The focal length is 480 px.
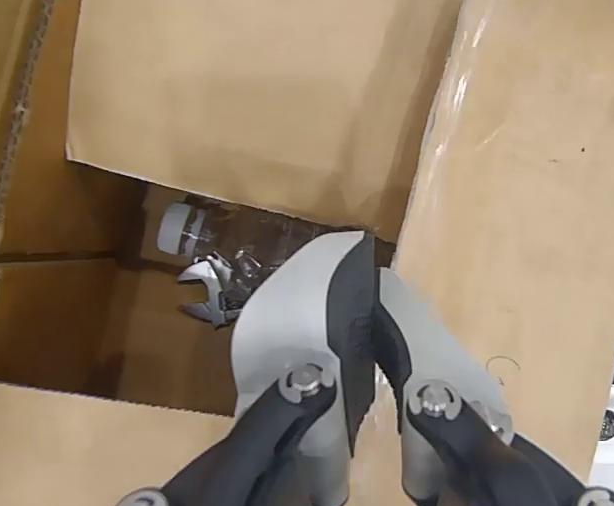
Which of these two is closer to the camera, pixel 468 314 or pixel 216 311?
pixel 468 314

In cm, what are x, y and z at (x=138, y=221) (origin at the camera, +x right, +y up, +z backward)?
(-10.4, 1.9, -31.4)

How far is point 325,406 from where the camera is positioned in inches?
3.50

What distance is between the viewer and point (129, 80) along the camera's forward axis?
18.7cm

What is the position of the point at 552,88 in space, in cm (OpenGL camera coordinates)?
(9.2, 6.3, -17.1)

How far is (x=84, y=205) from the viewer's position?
0.767 feet

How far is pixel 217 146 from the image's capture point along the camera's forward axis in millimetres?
194

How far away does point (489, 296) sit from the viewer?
17.1 centimetres

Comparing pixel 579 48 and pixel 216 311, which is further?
pixel 216 311

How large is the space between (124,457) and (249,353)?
0.276ft

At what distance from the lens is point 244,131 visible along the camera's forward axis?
19.2 cm

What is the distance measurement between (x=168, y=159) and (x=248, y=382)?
119 millimetres

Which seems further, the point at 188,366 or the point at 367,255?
the point at 188,366

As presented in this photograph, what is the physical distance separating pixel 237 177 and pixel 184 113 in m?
0.030

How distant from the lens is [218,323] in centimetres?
31.3

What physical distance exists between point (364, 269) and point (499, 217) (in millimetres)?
78

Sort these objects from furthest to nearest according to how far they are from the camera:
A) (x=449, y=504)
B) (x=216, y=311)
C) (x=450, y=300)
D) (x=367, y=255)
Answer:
(x=216, y=311), (x=450, y=300), (x=367, y=255), (x=449, y=504)

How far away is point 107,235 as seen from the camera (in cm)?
27.5

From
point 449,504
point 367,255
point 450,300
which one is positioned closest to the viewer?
point 449,504

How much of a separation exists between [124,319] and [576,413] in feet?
0.860

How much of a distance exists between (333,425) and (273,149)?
12.8cm

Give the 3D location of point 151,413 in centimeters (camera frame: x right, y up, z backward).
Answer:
(-5.0, -5.2, -16.0)

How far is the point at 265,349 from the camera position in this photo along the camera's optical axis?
4.09 inches
